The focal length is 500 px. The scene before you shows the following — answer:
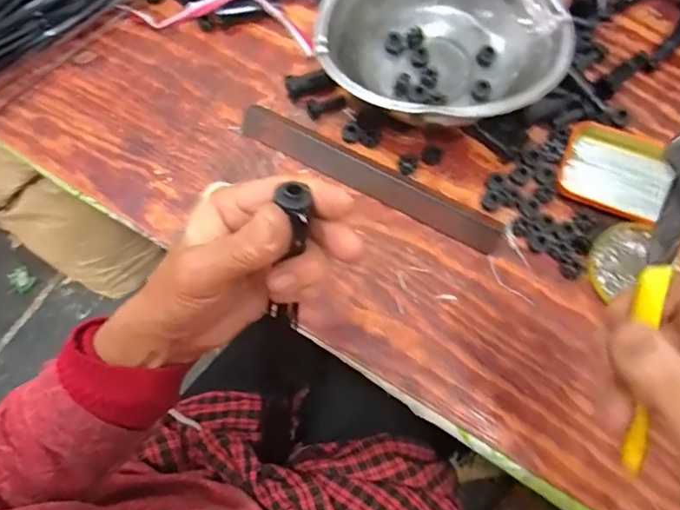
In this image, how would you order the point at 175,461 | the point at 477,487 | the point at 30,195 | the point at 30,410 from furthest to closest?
1. the point at 477,487
2. the point at 30,195
3. the point at 175,461
4. the point at 30,410

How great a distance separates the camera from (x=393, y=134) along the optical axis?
49.5cm

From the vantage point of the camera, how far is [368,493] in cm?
48.5

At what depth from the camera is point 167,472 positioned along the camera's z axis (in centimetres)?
49.2

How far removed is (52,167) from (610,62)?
56.4 cm

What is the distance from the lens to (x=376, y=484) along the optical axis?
49.5 cm

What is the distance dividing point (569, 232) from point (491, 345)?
125mm

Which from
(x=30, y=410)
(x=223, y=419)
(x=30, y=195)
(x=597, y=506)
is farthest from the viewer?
(x=30, y=195)

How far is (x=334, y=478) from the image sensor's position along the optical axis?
502 millimetres

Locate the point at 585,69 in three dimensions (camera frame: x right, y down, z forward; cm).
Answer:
(24.9, -18.7, 50.7)

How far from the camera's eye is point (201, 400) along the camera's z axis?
0.577 metres

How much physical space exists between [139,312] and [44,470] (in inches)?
5.18

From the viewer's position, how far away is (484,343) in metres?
0.425

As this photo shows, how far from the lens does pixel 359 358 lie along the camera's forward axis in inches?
16.71

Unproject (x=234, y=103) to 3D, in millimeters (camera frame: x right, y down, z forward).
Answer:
(-106, -153, 516)

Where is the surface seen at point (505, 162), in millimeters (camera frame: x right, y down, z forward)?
(161, -89, 484)

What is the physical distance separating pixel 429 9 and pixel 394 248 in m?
0.242

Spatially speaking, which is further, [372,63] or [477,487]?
[477,487]

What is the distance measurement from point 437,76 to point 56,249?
945 millimetres

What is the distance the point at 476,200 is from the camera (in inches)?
18.35

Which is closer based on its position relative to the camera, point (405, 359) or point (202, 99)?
point (405, 359)

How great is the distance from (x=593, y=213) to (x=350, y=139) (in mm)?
234
